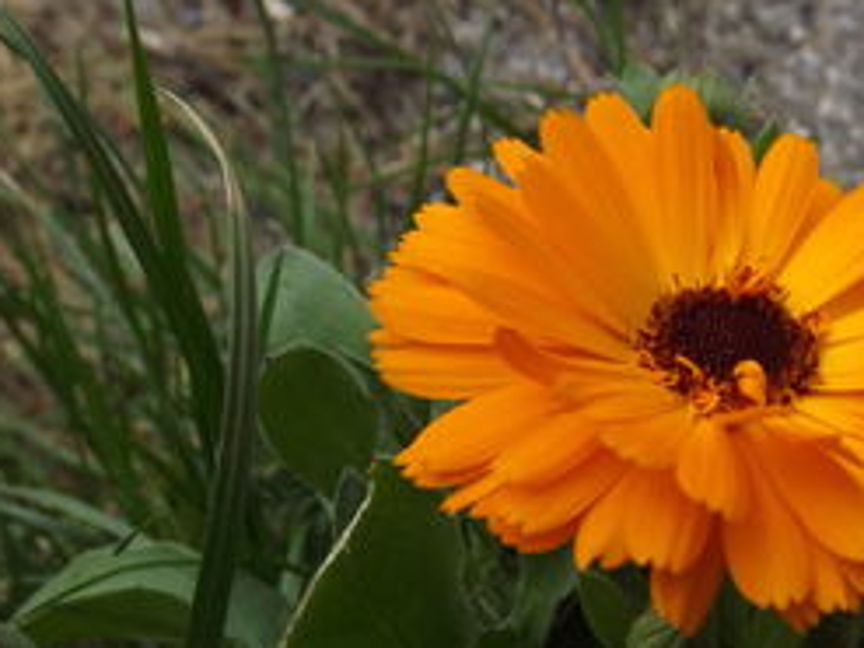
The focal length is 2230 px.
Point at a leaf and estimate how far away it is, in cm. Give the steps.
Position in the image: (148, 604)
Endpoints: (19, 607), (281, 614)
Apparent span = √((281 − 19)² + (614 − 607)²) = 262 px
Physical span ≈ 2.9 cm
Depth = focal length × physical span / apparent span = 2230 × 2.9 / 262 = 24.7 cm
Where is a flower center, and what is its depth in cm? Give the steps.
Position in the image: (729, 348)
Endpoints: (638, 334), (816, 359)
Apparent span = √((816 − 638)² + (359 − 334)²) = 180 px
Physical span ≈ 1.9 cm
Depth = focal length × physical span / apparent span = 2230 × 1.9 / 180 = 23.5 cm
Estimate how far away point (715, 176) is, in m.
0.235
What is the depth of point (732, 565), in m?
0.201
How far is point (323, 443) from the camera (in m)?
0.255
